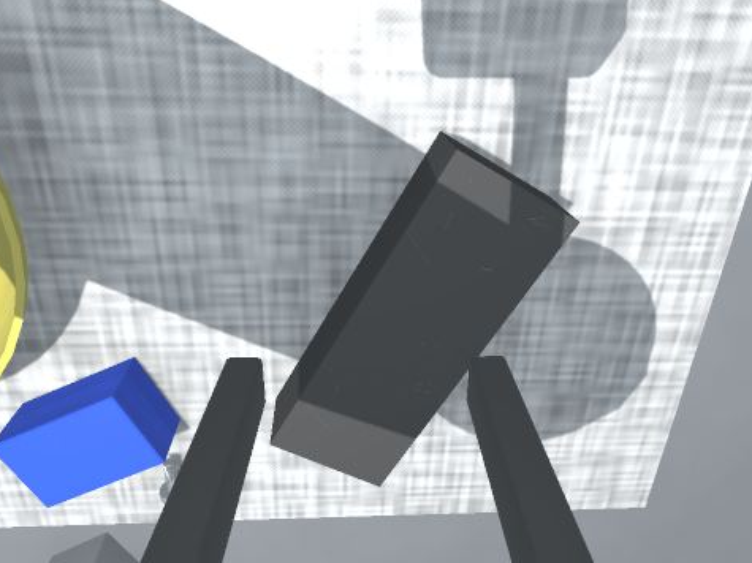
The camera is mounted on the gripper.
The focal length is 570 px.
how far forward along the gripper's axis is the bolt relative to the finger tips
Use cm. 7.6
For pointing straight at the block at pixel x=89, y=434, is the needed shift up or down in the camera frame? down
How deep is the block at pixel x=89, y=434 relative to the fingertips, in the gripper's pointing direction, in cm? 5.1
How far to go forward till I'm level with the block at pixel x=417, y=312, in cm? 5.5
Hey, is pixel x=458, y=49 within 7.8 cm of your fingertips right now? nope
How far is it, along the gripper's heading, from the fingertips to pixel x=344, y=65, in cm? 8.3
